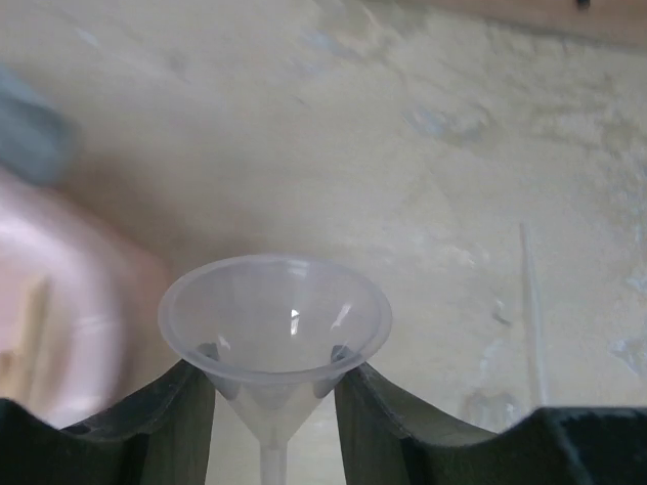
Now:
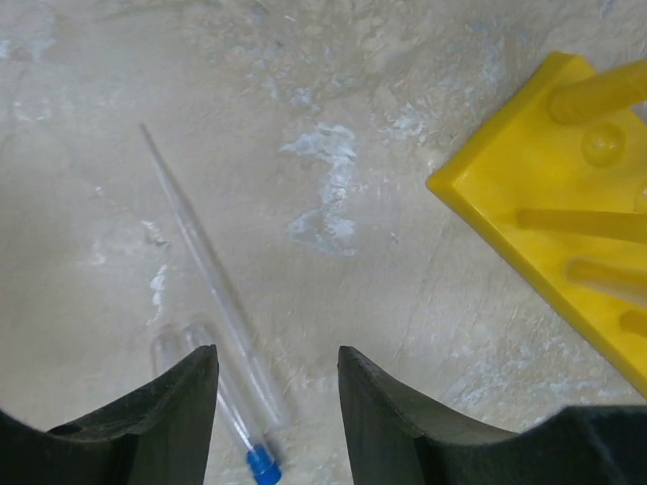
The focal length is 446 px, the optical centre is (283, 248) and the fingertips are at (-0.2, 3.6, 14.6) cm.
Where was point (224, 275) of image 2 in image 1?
[545, 364]
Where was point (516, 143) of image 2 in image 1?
out of view
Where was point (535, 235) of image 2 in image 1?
out of view
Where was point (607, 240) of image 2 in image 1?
out of view
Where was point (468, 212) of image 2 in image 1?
out of view
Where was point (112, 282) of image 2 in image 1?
[451, 340]
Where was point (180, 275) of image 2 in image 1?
[509, 352]
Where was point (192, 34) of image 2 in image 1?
[592, 172]
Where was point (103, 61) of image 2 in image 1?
[514, 166]
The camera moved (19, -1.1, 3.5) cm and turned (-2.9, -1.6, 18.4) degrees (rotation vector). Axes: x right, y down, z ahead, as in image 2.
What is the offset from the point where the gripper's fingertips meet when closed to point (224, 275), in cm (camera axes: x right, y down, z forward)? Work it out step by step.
In image 1: (545, 364)
Lens distortion: small
With the camera's turn undone = (545, 364) rotated by (2.9, 1.6, -18.4) degrees = (580, 251)
Shift in x = 580 - 224 = 356 px
Pixels from centre = 580 - 283 = 297 px
Depth = (focal length * move right - pixels from centre * move ahead) / shift = (446 * 19 - 297 * 3.5) / 356 = (8474 - 1039.5) / 356 = 7434.5 / 356 = 20.9 cm
Right of the camera = (x - centre x) * depth / focal length = (224 - 283) * 20.9 / 446 = -2.8 cm
Down from the camera = (y - centre y) * depth / focal length = (275 - 248) * 20.9 / 446 = 1.3 cm
From the fingertips = (right, down, depth) - fingertips = (-2.8, 1.3, 20.9) - (-0.2, 3.6, 14.6) = (-2.6, -2.3, 6.3) cm
Is that point where the fingertips would close? no
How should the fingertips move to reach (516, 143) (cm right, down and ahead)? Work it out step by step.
In image 1: out of view, so can't triangulate
Depth ≈ 18.0 cm
Right of the camera = (x - centre x) * depth / focal length = (516 - 283) * 18.0 / 446 = 9.4 cm
Down from the camera = (y - centre y) * depth / focal length = (143 - 248) * 18.0 / 446 = -4.2 cm
From the fingertips = (right, down, depth) - fingertips = (9.4, -4.2, 18.0) - (-0.2, 3.6, 14.6) = (9.6, -7.8, 3.4) cm
Is that point where the fingertips would close? no
